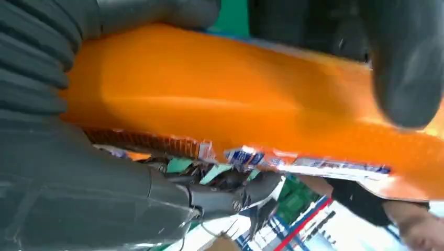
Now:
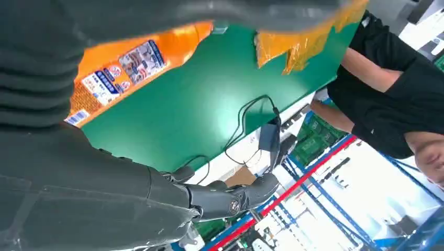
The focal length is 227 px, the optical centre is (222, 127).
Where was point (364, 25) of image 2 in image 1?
hidden
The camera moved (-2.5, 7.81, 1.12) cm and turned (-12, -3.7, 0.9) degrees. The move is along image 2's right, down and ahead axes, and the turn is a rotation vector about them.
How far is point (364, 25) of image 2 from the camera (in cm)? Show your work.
In image 1: hidden, so can't triangulate
Depth by eye ≈ 96.2 cm
